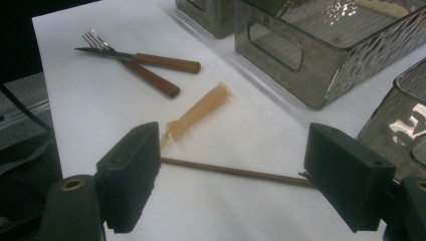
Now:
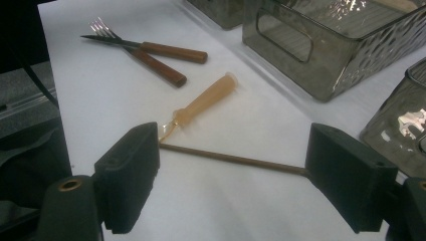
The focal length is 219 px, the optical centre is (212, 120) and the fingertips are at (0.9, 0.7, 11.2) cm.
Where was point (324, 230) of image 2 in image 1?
out of view
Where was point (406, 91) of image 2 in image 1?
[395, 100]
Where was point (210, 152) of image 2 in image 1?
[204, 164]
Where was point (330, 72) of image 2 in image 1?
[321, 80]
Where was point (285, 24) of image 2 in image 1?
[276, 33]
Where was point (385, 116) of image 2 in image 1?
[377, 124]
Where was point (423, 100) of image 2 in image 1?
[411, 109]
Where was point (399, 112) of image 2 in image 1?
[390, 120]
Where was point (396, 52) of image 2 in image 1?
[387, 58]
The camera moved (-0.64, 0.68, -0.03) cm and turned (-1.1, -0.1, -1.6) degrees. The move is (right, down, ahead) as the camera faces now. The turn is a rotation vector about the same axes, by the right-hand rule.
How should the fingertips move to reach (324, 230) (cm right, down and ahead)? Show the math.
Match in image 1: out of view, so can't triangulate
Depth: about 15.9 cm
Right of the camera = (x - centre x) * depth / focal length = (324 - 212) * 15.9 / 219 = 8.1 cm
Down from the camera = (y - centre y) * depth / focal length = (230 - 120) * 15.9 / 219 = 8.0 cm
Offset = (right, down, depth) - fingertips = (8.1, 8.0, 15.9) - (0.9, 0.7, 11.2) = (7.2, 7.3, 4.7) cm
Between the fingers? no
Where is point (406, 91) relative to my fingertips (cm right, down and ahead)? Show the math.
Match in image 1: (395, 100)
Lens distortion: small
With the camera's turn undone = (395, 100) rotated by (1.1, 0.1, 1.6) degrees = (397, 101)
Parallax in y = 101 - 91 = 10 px
Pixels from centre = 101 - 120 = -19 px
Depth = (focal length * move down - pixels from centre * move ahead) / parallax = (219 * 0.68 - (-19) * (-0.03)) / 10 = (148.92 - 0.57) / 10 = 148.35 / 10 = 14.8 cm
Right of the camera = (x - centre x) * depth / focal length = (406 - 212) * 14.8 / 219 = 13.1 cm
Down from the camera = (y - centre y) * depth / focal length = (91 - 120) * 14.8 / 219 = -2.0 cm
Offset = (right, down, depth) - fingertips = (13.1, -2.0, 14.8) - (0.9, 0.7, 11.2) = (12.2, -2.7, 3.6) cm
Between the fingers? no
